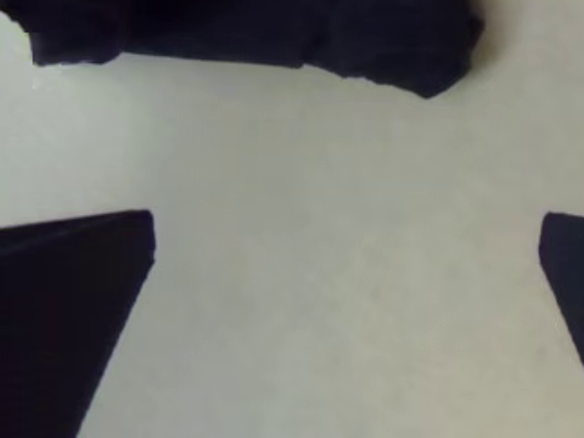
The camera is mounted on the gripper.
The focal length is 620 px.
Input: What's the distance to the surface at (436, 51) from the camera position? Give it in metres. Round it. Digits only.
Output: 0.24
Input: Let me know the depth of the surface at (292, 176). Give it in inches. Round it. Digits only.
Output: 13
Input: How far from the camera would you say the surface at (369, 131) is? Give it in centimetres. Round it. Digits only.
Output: 30
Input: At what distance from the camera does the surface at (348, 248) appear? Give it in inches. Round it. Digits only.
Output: 13
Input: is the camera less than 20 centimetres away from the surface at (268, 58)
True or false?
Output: false
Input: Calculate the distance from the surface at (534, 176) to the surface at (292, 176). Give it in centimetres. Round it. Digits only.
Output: 13
